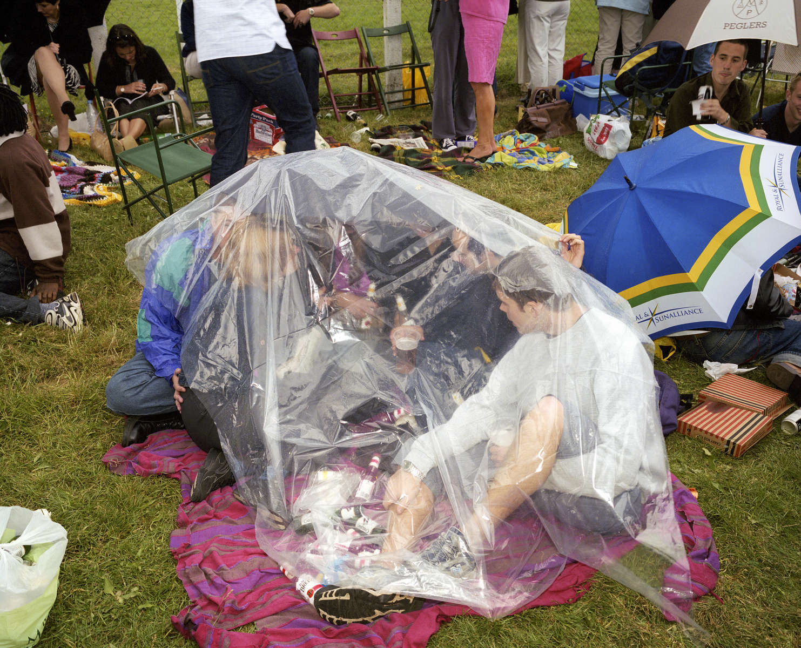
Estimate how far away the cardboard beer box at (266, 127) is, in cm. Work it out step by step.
Edge pixels: (264, 105), (265, 143)
Physical size ≈ 32.9 cm
Size in the image = √((265 − 264)² + (143 − 105)²) = 38 px
Focal length ≈ 660 px
Distance from the camera = focal length × physical size ÷ size in the image = 660 × 32.9 ÷ 38 = 571.4 cm
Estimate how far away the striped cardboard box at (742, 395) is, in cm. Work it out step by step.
Edge pixels: (700, 390), (784, 408)
Physical size ≈ 36.6 cm
Size in the image = √((784 − 700)² + (408 − 390)²) = 86 px
Distance from the camera = focal length × physical size ÷ size in the image = 660 × 36.6 ÷ 86 = 280.9 cm
